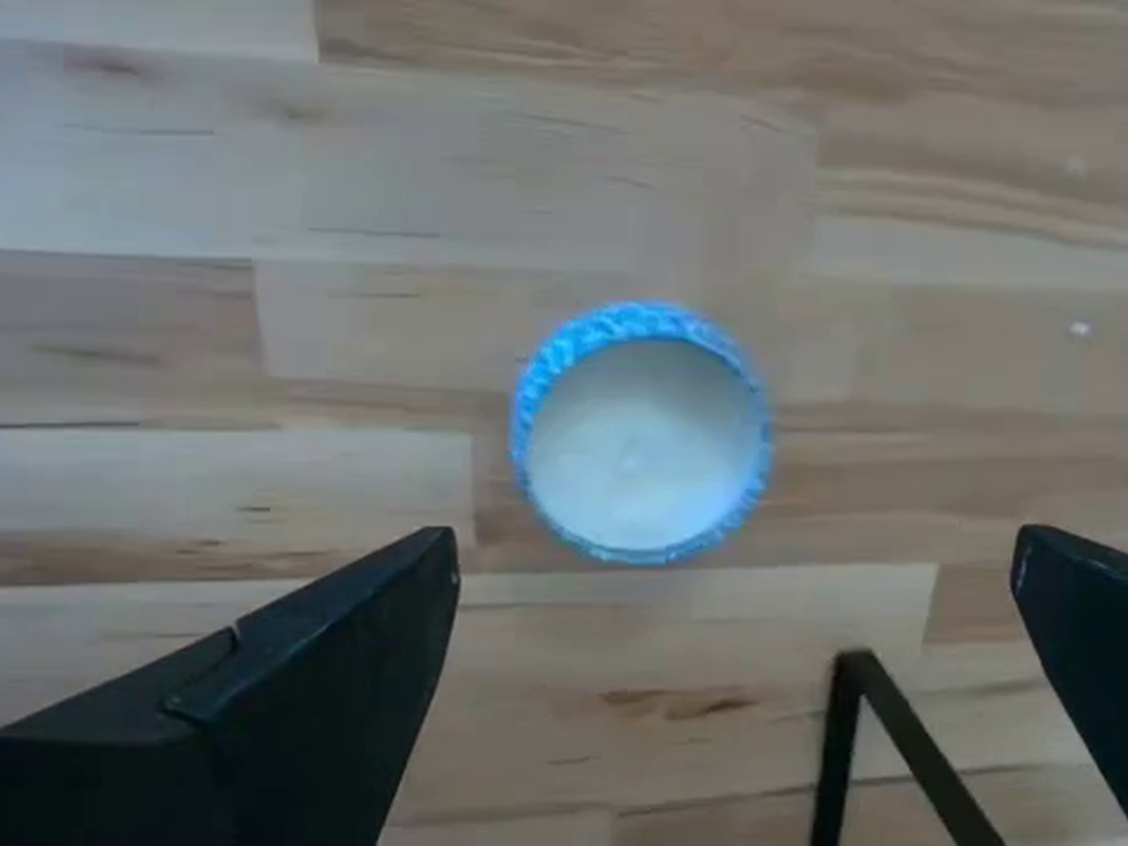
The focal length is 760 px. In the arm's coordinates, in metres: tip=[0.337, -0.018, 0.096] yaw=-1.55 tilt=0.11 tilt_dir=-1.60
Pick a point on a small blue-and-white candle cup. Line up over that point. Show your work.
Small blue-and-white candle cup: at (642, 438)
Where the gripper would land: (688, 385)
Gap right in the picture: about -0.011 m
Gap up in the picture: about -0.014 m
Picture right, in the arm's axes = (cos(yaw), sin(yaw)) = (cos(-1.55), sin(-1.55)) = (0.021, -1.000)
Picture up, in the arm's axes = (-sin(yaw), cos(yaw)) = (1.000, 0.021)
Move = gap right * picture right + gap up * picture up = -0.011 * (0.021, -1.000) + (-0.014) * (1.000, 0.021) = (-0.014, 0.011) m
Goal = tip + move = (0.337, -0.018) + (-0.014, 0.011) = (0.323, -0.007) m
Distance to move = sqrt((-0.014)^2 + 0.011^2) = 0.018 m
Lined up before the move (within 0.02 m)? 0.018 < 0.02, so yes
